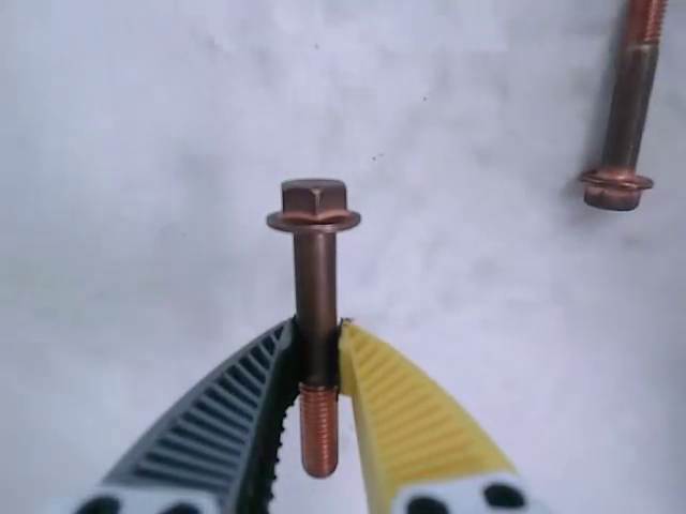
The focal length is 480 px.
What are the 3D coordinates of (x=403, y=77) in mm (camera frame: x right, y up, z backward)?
(19, 57, -152)

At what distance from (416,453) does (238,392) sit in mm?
38

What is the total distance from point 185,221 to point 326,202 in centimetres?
8.2

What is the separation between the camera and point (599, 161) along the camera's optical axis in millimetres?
160

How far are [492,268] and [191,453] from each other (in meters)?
0.12

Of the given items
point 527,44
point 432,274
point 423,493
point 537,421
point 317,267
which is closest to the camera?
point 423,493

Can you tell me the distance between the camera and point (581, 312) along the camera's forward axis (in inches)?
7.09

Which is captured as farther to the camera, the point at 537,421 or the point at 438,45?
the point at 537,421

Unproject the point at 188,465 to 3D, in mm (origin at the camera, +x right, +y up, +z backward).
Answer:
(-26, -35, -82)

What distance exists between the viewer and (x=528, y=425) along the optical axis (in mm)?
200

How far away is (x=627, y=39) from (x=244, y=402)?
144mm

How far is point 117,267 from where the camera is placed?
17.6 cm

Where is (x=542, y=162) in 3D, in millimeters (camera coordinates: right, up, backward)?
(66, 32, -160)

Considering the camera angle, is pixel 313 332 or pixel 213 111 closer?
pixel 313 332

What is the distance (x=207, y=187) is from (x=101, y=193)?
0.04 meters

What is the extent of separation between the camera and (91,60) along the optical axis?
0.15 meters

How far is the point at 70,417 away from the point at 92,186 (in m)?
0.10

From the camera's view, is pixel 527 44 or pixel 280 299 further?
pixel 280 299

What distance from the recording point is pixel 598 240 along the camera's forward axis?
0.558ft

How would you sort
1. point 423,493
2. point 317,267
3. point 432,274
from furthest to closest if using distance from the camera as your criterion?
point 432,274 → point 317,267 → point 423,493

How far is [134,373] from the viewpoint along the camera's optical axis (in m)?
0.19

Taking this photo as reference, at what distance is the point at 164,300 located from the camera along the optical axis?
0.18 m

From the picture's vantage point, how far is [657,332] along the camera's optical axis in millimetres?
183
